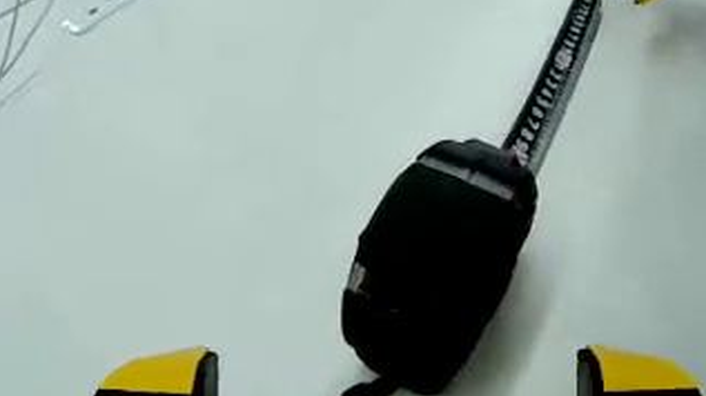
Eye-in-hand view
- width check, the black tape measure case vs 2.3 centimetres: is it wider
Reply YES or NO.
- YES.
